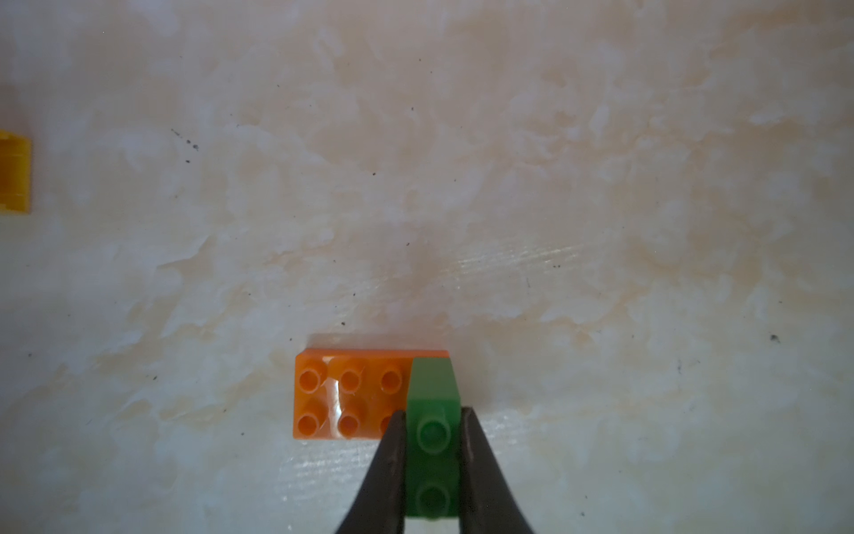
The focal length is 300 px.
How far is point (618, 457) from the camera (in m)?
0.134
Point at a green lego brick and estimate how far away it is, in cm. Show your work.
Location: (434, 394)
Edges: (407, 438), (459, 438)
Size in the image = 459 - 407 = 52 px
Real size: about 1.4 cm
Depth = focal length * real size / size in the image = 300 * 1.4 / 52 = 8.1 cm
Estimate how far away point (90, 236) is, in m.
0.133
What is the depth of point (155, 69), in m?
0.137
